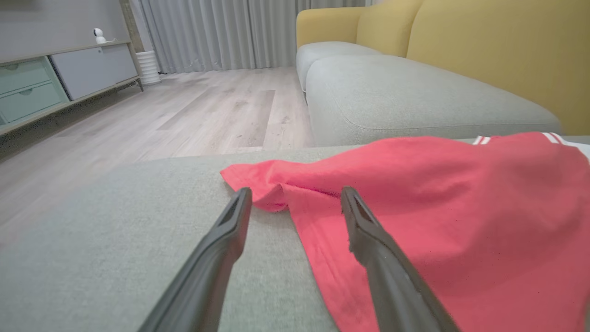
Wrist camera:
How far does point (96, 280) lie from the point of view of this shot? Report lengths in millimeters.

approximately 169mm

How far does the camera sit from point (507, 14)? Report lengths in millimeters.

approximately 677mm

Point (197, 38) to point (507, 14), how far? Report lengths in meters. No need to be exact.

approximately 3.39m

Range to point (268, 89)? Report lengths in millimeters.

approximately 2183mm

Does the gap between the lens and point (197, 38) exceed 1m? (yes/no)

yes

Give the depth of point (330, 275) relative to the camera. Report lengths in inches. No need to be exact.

approximately 6in

